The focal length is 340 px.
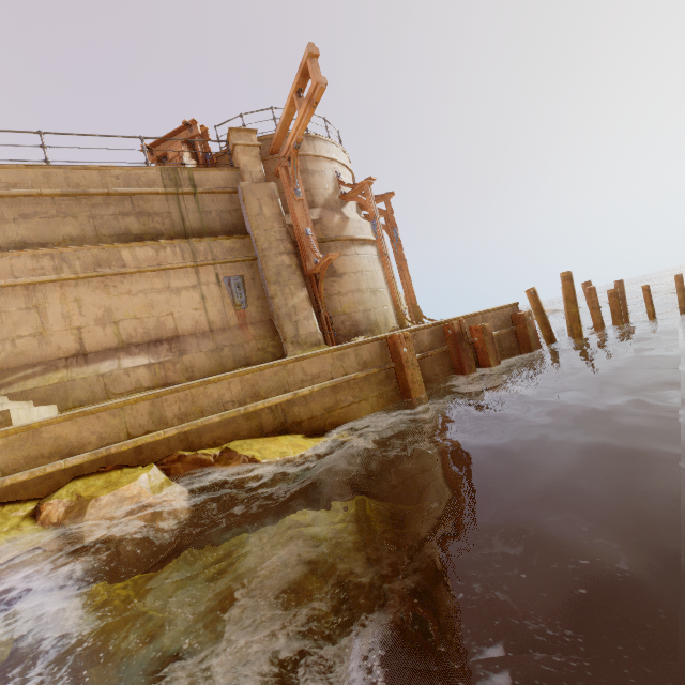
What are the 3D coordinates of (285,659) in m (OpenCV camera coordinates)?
(-0.38, 2.08, 2.24)

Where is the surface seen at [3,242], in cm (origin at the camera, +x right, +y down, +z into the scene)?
(-751, -222, 760)

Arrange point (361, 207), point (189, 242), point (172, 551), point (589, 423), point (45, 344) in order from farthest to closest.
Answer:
point (361, 207) → point (189, 242) → point (45, 344) → point (589, 423) → point (172, 551)

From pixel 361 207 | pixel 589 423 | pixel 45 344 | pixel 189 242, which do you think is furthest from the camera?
pixel 361 207

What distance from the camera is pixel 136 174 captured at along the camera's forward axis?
8938 millimetres

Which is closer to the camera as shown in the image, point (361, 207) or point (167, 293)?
point (167, 293)

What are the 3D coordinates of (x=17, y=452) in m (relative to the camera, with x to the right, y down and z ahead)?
(-4.73, 1.60, 4.98)

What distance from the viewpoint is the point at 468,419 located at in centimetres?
820

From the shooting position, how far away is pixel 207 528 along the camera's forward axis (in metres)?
5.30

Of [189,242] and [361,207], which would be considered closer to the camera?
[189,242]

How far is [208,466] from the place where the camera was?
229 inches

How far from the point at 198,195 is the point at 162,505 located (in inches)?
316

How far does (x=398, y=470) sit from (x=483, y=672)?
385cm

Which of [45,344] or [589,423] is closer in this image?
[589,423]

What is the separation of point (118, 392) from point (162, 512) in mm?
3729

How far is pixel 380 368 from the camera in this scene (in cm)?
766

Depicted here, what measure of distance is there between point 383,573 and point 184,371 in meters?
6.85

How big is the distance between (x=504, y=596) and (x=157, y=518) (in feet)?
15.1

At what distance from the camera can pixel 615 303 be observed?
31.3 feet

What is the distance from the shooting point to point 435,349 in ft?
28.0

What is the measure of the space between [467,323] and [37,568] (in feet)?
30.4

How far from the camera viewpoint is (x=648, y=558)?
2.87 metres

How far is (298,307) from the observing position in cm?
955
